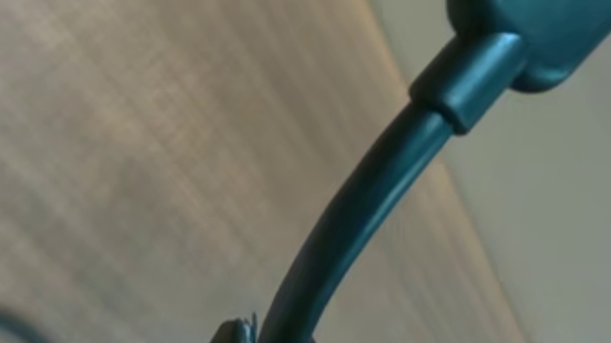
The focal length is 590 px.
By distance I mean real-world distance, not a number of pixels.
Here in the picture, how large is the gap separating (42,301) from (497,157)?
30.8cm

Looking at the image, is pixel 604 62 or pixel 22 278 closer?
pixel 22 278

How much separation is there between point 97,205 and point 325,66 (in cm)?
16.3

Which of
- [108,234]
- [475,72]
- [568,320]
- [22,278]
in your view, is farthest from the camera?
[568,320]

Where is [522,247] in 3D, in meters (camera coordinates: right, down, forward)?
(0.164, 0.057, 0.465)

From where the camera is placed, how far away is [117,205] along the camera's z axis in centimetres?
24.9

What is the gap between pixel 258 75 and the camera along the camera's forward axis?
309 mm

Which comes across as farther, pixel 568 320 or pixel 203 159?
pixel 568 320

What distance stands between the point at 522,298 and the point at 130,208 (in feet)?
1.21

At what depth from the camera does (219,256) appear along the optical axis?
0.953 ft

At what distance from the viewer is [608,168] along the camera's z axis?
1.229 feet

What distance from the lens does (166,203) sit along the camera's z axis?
10.56 inches

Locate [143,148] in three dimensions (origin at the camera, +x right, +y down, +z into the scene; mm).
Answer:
(-72, -10, 259)

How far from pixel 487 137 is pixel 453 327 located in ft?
0.47

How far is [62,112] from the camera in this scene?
9.11 inches

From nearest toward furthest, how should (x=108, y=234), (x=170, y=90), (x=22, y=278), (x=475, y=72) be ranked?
(x=475, y=72) → (x=22, y=278) → (x=108, y=234) → (x=170, y=90)

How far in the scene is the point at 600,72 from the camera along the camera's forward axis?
0.33 m

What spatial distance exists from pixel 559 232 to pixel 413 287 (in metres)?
0.12

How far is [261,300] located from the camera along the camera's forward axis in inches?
12.23

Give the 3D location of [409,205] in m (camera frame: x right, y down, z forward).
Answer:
(0.070, 0.022, 0.410)

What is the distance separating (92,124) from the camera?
241 millimetres

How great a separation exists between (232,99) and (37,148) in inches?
4.05

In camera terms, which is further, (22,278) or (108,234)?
(108,234)
